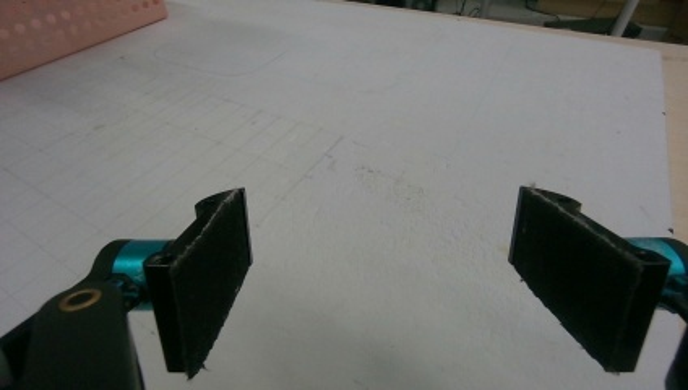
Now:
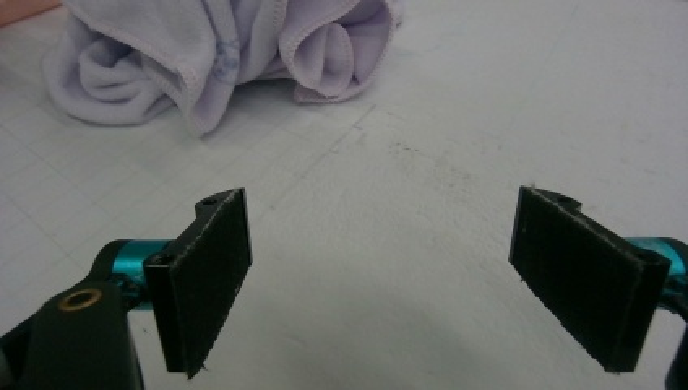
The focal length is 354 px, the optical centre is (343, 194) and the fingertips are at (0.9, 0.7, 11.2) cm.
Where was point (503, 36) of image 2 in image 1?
[450, 73]
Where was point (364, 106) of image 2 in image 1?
[333, 137]
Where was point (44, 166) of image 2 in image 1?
[35, 192]
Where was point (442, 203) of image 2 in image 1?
[400, 214]
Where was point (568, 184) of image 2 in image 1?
[505, 193]
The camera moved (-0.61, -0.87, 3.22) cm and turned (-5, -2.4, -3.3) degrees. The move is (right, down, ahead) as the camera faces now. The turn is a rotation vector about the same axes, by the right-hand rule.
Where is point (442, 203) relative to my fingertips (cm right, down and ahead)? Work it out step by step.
Same point in image 1: (400, 214)
Lens distortion: small
Corrected for the turn = (400, 214) rotated by (5, 2.4, 3.3) degrees = (415, 187)
Shift in x = 415 - 442 = -27 px
Pixels from centre = 415 - 343 = 72 px
Depth = (focal length * move right - pixels from centre * move ahead) / shift = (354 * (-0.61) - 72 * 3.22) / (-27) = (-215.94 - 231.84) / (-27) = -447.78 / (-27) = 16.6 cm
Right of the camera = (x - centre x) * depth / focal length = (442 - 343) * 16.6 / 354 = 4.6 cm
Down from the camera = (y - centre y) * depth / focal length = (203 - 194) * 16.6 / 354 = 0.4 cm
Offset = (right, down, depth) - fingertips = (4.6, 0.4, 16.6) - (0.9, 0.7, 11.2) = (3.7, -0.3, 5.4) cm
If I closed now, would that point be between the fingertips? no
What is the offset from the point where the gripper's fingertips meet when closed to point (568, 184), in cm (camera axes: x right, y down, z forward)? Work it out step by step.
Same point in image 1: (505, 193)
Lens distortion: small
Corrected for the turn = (505, 193) rotated by (5, 2.4, 3.3) degrees = (524, 172)
Shift in x = 524 - 568 = -44 px
Pixels from centre = 524 - 343 = 181 px
Depth = (focal length * move right - pixels from centre * move ahead) / shift = (354 * (-0.61) - 181 * 3.22) / (-44) = (-215.94 - 582.82) / (-44) = -798.76 / (-44) = 18.2 cm
Right of the camera = (x - centre x) * depth / focal length = (568 - 343) * 18.2 / 354 = 11.6 cm
Down from the camera = (y - centre y) * depth / focal length = (184 - 194) * 18.2 / 354 = -0.5 cm
Offset = (right, down, depth) - fingertips = (11.6, -0.5, 18.2) - (0.9, 0.7, 11.2) = (10.7, -1.2, 7.0) cm
If I closed now, would that point be between the fingertips? no
